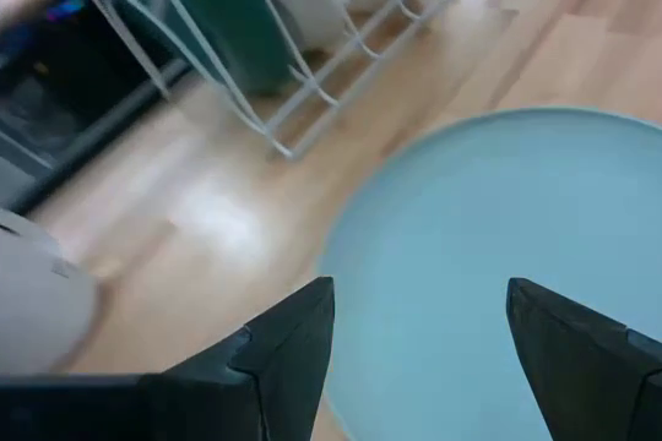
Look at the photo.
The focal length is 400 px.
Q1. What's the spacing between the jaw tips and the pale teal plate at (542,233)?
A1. 7 in

